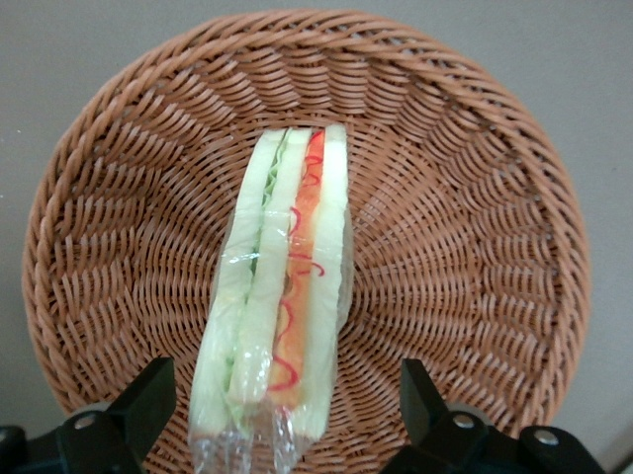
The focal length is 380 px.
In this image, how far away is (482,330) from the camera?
0.777 ft

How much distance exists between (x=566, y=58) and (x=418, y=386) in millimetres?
215

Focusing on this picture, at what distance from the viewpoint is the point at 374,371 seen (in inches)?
9.82

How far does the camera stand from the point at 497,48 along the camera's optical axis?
22.3 centimetres

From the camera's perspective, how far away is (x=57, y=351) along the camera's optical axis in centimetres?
20.7

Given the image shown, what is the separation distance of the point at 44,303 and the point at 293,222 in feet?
0.480

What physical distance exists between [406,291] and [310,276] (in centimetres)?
10.9

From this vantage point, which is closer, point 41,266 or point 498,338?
point 41,266

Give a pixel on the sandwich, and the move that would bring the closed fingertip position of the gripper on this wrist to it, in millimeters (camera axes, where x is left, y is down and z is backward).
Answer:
(282, 286), offset (1, -36, 22)

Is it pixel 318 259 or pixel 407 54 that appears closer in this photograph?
pixel 318 259

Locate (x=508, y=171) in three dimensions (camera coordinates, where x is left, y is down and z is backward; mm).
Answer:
(-93, -35, -188)

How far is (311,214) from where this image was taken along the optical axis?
15.6 cm

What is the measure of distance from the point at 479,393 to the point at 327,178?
0.161 meters

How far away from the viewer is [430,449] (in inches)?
3.55

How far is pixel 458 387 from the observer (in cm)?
23.8

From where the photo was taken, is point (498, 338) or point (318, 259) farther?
point (498, 338)

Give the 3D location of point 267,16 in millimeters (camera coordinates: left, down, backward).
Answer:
(23, -100, -169)

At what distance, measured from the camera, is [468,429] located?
0.330 ft
